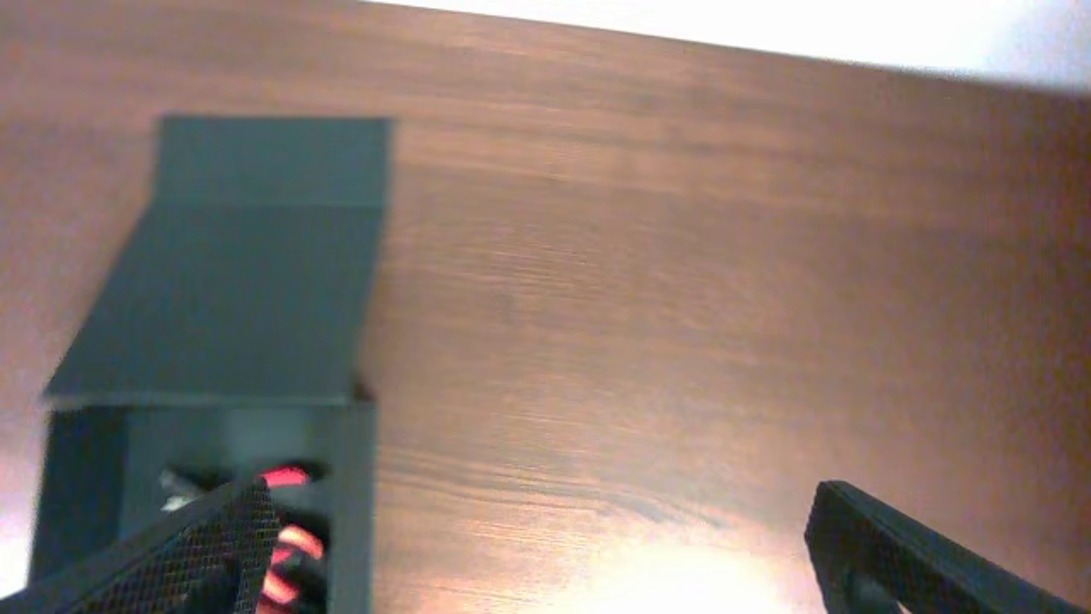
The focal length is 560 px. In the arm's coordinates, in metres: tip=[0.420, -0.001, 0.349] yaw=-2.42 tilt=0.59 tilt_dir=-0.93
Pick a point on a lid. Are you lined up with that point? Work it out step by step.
Lid: at (225, 318)
Where the gripper would land: (516, 419)
Gap right in the picture ~ -0.211 m
Gap up in the picture ~ 0.072 m
Picture right, in the arm's axes = (cos(yaw), sin(yaw)) = (cos(-2.42), sin(-2.42)) = (-0.751, -0.661)
Picture up, in the arm's axes = (-sin(yaw), cos(yaw)) = (0.661, -0.751)
Move = gap right * picture right + gap up * picture up = -0.211 * (-0.751, -0.661) + 0.072 * (0.661, -0.751) = (0.206, 0.085) m
Goal = tip + move = (0.420, -0.001) + (0.206, 0.085) = (0.626, 0.084) m
Distance to move = sqrt(0.206**2 + 0.085**2) = 0.223 m
Lined up (within 0.02 m)? 0.223 >= 0.02, so no
